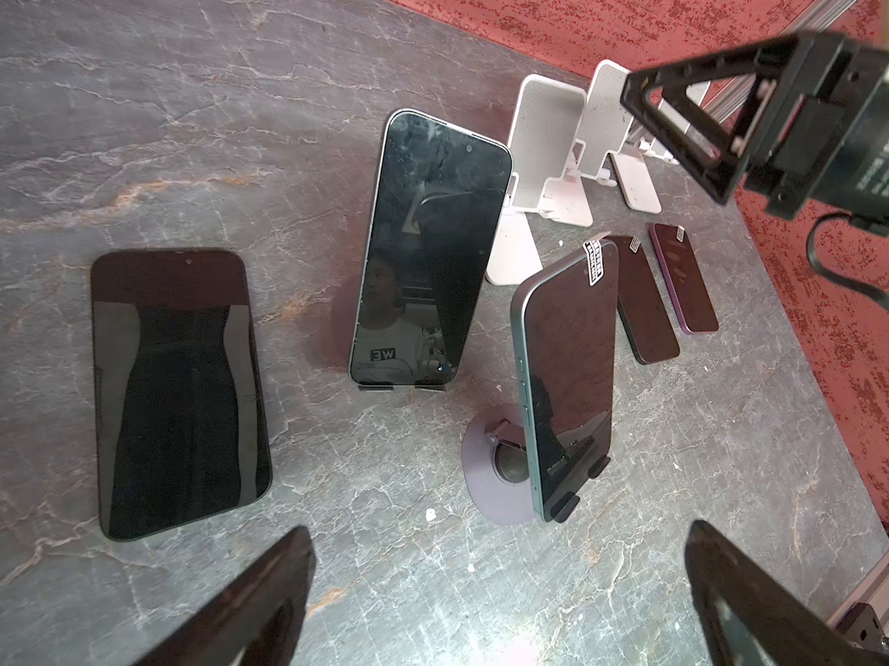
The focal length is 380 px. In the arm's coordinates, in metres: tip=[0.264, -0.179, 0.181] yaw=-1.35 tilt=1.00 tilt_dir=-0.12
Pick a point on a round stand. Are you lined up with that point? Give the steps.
Round stand: pixel (502, 500)
Where the gripper would land if it went straight down: (366, 536)
Gap right in the picture ≈ 0.095 m
Gap up in the picture ≈ 0.021 m
Picture right, in the arm's axes = (cos(yaw), sin(yaw)) = (cos(-1.35), sin(-1.35)) = (0.219, -0.976)
Picture up, in the arm's axes = (-sin(yaw), cos(yaw)) = (0.976, 0.219)
Move = gap right × picture right + gap up × picture up = 0.095 × (0.219, -0.976) + 0.021 × (0.976, 0.219) = (0.041, -0.088) m
New position = tip + move = (0.264, -0.179) + (0.041, -0.088) = (0.305, -0.267) m
Distance to move = √(0.041² + (-0.088)²) = 0.097 m
Lined up (within 0.02 m)? 0.097 ≥ 0.02, so no
